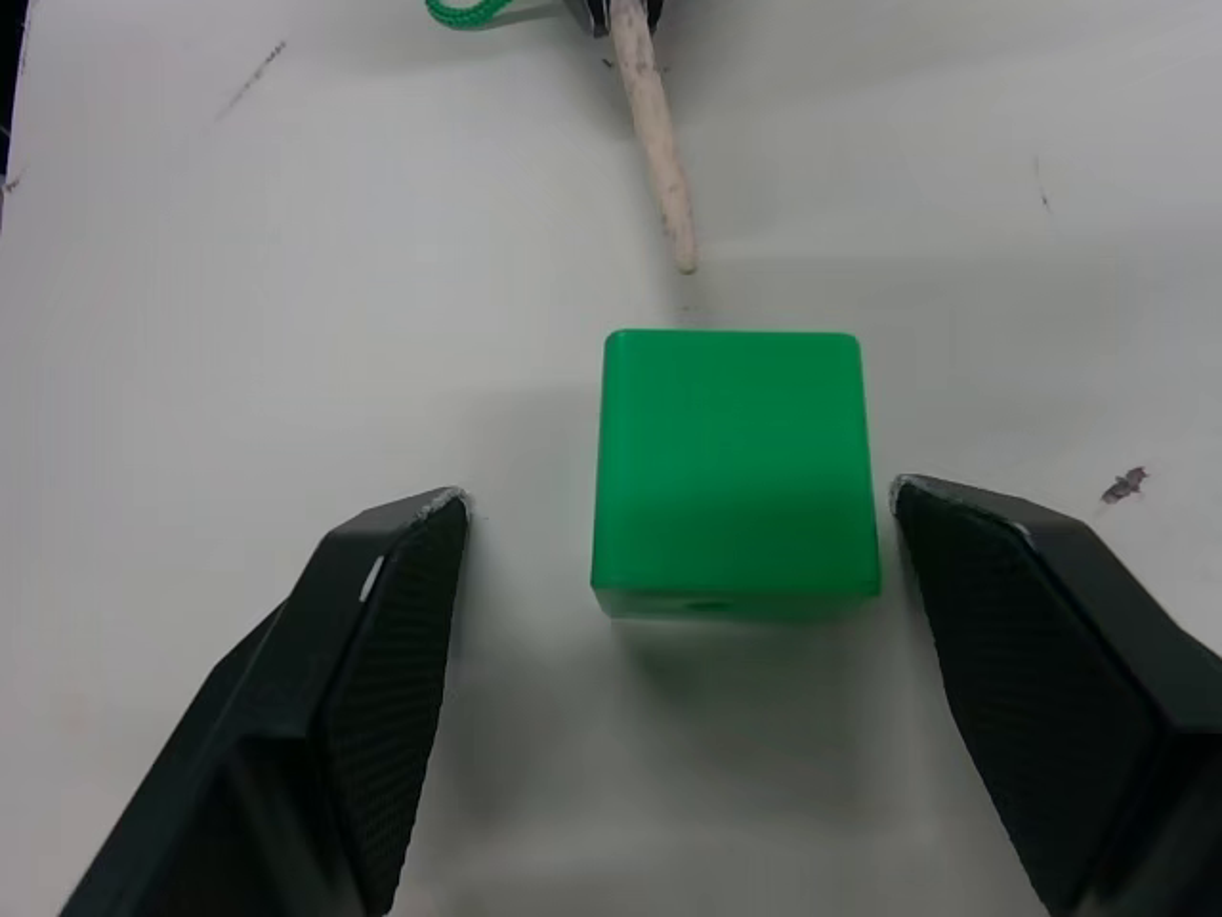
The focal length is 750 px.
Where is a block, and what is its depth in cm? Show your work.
Position in the image: (736, 488)
Edges: (598, 473), (871, 478)
Size in the image = sqrt((871 - 598)**2 + (478 - 473)**2) = 273 px
Physical size ~ 2.9 cm
Distance = focal length * physical size / size in the image = 750 * 2.9 / 273 = 8.0 cm
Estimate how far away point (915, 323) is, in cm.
11.0
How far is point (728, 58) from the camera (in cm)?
12.8
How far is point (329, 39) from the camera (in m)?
0.135
